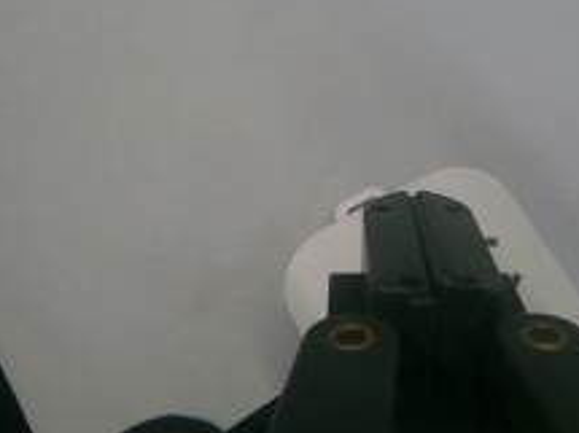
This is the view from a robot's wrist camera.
Compare pixel (22, 420) with pixel (68, 52): which one is closer to the camera?
Pixel (22, 420)
If you measured straight from pixel (305, 356) to pixel (149, 149) with a ruler, what would you get?
14.8 centimetres
Estimate depth: pixel (79, 173).
20.3 centimetres
